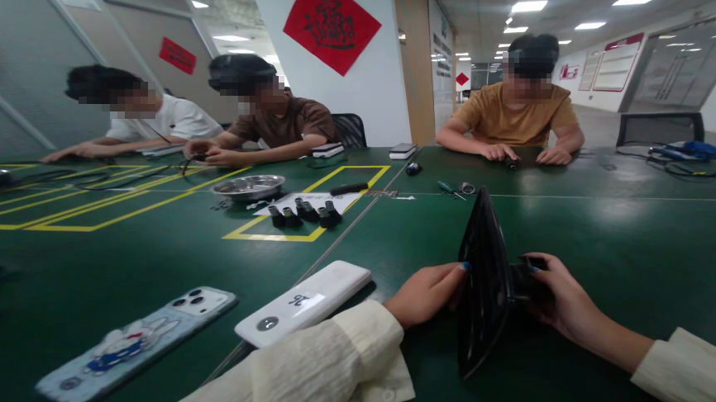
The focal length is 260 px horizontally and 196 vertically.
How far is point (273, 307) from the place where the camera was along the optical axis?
1.120 feet

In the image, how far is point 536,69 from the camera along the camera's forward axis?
810 mm

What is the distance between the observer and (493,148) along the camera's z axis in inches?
32.93

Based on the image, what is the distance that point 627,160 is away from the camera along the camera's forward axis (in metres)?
0.705

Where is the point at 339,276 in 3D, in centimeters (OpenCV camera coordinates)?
(-2.2, 13.4, 36.4)

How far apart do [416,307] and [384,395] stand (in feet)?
0.317

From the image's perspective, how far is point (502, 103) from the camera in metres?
1.065

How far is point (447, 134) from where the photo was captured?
1069 millimetres

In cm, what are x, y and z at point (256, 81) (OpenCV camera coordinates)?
(-37.1, -62.4, 124.1)

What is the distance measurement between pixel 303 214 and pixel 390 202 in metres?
0.199

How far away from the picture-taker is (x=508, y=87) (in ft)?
3.338

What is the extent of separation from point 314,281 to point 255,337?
0.296 feet

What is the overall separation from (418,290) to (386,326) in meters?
0.055

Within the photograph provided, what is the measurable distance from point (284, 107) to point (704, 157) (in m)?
1.761

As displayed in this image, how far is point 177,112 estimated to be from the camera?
1994 millimetres

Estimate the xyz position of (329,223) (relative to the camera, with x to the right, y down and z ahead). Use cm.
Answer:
(-5.5, 6.3, 59.0)

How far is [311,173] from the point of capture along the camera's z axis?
1022 millimetres

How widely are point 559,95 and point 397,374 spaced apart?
139.7cm
